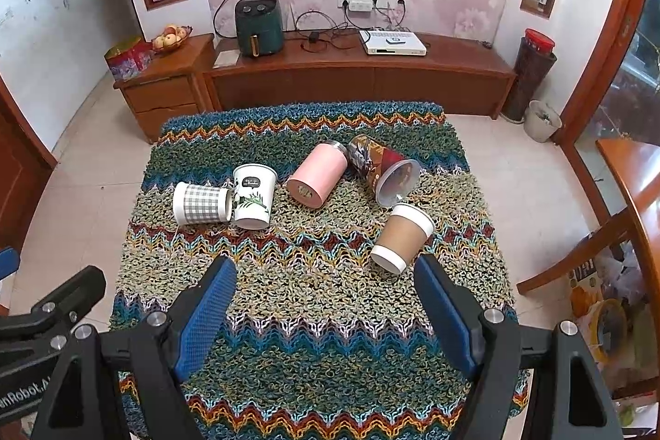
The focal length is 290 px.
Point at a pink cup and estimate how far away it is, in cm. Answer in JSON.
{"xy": [317, 178], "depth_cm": 43.0}
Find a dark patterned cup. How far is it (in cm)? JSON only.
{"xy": [382, 169], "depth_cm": 42.2}
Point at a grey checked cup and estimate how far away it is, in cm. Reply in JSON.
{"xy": [202, 204], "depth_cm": 40.6}
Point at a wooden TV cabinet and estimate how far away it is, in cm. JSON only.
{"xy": [359, 79], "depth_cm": 136.6}
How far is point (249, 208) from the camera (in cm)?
40.3
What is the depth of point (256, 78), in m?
1.343
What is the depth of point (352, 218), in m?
0.454
